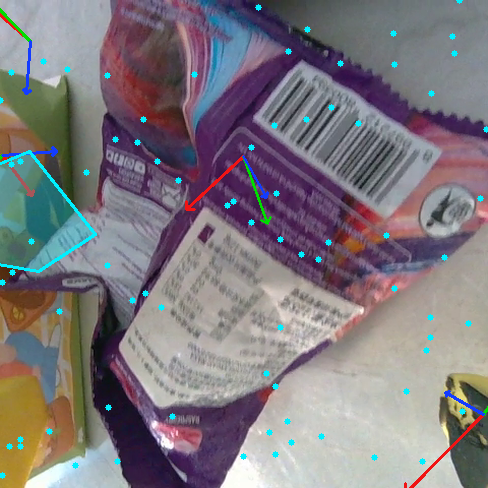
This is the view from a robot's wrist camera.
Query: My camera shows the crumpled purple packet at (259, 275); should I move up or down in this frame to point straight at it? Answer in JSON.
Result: {"value": "up"}
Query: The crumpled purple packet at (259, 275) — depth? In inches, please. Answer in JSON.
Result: {"value_in": 3.5}
